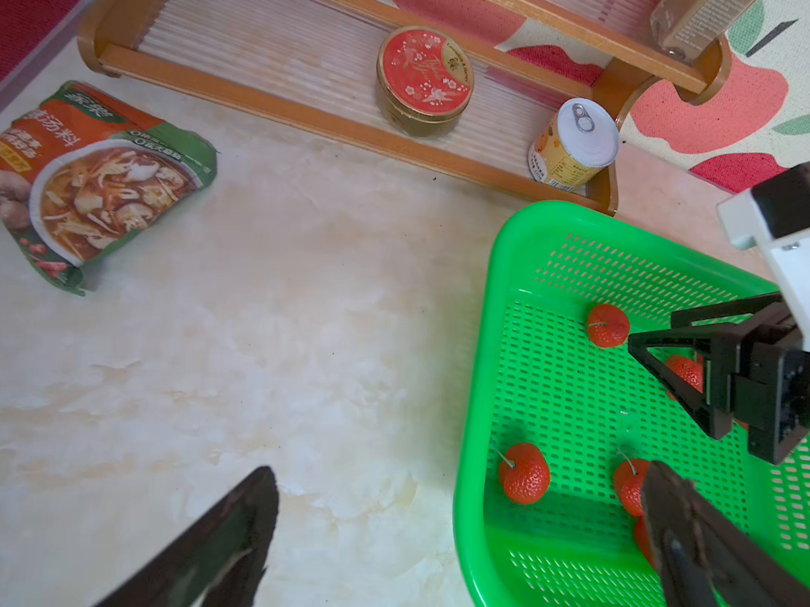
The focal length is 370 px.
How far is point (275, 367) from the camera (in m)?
0.275
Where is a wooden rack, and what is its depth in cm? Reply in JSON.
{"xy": [234, 29], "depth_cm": 36.5}
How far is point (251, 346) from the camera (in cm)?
27.5
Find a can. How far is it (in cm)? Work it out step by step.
Position in the image: (426, 77)
Opposite edges: (423, 137), (426, 27)
Size in the image = √((426 - 423)² + (137 - 27)²) = 110 px
Actual size ≈ 10.6 cm
Distance = focal length × actual size / size in the image = 370 × 10.6 / 110 = 35.7 cm
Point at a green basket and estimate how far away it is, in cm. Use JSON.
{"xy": [561, 394], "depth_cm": 33.2}
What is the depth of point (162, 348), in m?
0.257
